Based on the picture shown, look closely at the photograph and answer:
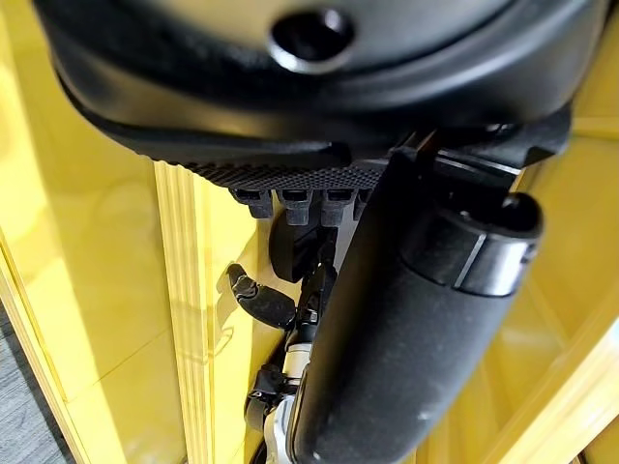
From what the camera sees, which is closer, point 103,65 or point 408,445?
point 103,65

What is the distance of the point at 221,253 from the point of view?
1.211 ft

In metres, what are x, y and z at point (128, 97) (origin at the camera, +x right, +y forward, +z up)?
(-0.035, 0.052, 0.026)

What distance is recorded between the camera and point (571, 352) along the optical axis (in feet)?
0.81

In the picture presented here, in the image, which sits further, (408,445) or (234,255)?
(234,255)

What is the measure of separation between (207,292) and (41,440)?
2.899 ft

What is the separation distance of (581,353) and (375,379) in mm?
268

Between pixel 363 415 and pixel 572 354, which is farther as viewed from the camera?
pixel 572 354

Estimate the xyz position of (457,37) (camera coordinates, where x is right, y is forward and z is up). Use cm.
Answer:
(1.8, 3.9, 2.8)

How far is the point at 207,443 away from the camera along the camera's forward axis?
0.51 m

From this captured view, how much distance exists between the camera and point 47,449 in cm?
80.6

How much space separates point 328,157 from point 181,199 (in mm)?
302

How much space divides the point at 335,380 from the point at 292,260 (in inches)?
15.54

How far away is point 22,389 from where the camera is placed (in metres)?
0.71

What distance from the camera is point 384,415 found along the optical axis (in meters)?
0.08

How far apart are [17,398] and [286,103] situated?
106.5cm

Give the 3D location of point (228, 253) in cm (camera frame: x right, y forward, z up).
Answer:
(-12.3, 38.5, -1.3)

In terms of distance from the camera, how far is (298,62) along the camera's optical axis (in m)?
0.04

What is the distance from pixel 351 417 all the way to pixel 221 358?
0.43 meters

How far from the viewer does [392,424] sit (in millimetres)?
81

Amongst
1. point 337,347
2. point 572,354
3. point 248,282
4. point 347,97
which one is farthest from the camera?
point 248,282

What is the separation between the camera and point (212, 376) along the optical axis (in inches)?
17.64

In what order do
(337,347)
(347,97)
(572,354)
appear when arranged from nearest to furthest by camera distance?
1. (347,97)
2. (337,347)
3. (572,354)
